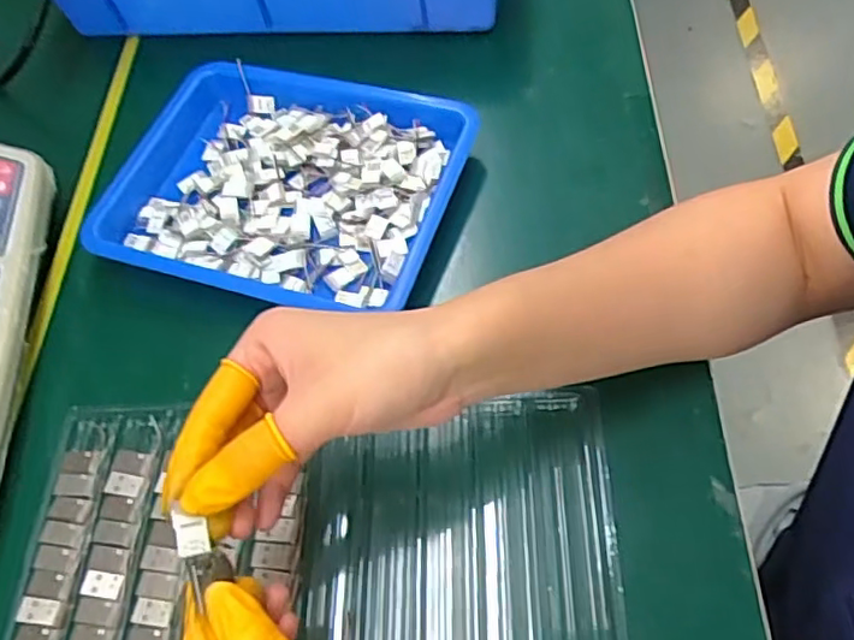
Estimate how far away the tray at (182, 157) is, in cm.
45.6
